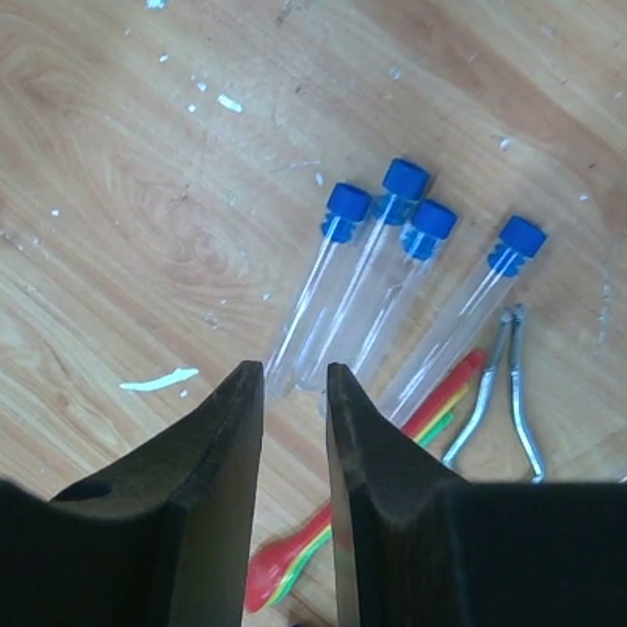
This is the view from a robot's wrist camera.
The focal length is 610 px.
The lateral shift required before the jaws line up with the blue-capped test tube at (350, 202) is 16 millimetres to the right.
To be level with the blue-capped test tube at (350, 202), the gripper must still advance 64 millimetres.
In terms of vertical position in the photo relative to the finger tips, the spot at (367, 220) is further up.
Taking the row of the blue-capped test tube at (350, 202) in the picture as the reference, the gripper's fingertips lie below it.
